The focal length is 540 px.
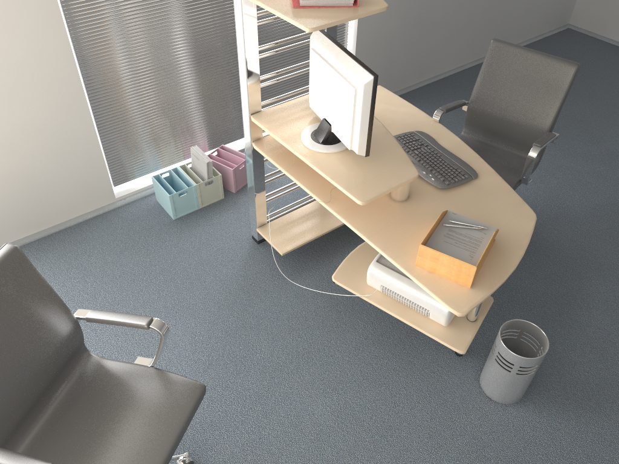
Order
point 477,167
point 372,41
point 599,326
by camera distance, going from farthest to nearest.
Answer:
point 372,41 > point 599,326 > point 477,167

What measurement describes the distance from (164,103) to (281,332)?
1.65 metres

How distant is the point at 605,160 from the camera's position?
13.0 ft

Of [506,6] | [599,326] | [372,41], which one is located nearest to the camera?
[599,326]

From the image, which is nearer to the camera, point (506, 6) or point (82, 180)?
point (82, 180)

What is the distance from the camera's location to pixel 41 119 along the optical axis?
2884 millimetres

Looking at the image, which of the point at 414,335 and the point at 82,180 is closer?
the point at 414,335

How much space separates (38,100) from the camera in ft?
9.26

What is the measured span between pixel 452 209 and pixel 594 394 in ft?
3.72

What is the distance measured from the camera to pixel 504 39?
5200 mm

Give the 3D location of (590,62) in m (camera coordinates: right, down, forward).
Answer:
(2.71, -1.63, 5.16)

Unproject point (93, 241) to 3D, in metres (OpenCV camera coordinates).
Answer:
(-1.30, 0.06, 3.23)

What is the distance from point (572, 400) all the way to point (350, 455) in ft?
3.57

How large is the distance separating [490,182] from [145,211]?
2.12 m

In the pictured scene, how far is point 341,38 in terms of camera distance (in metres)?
3.98

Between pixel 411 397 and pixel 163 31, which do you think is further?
pixel 163 31

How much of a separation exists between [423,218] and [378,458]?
41.3 inches

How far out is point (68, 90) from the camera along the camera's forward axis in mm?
2888

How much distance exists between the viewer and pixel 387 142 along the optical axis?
247 centimetres

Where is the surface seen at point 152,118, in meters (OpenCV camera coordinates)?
(-0.99, -0.72, 3.38)

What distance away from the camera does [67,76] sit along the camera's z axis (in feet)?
9.33

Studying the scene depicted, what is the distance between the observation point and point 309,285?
3006 mm

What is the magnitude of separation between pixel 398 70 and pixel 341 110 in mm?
2423
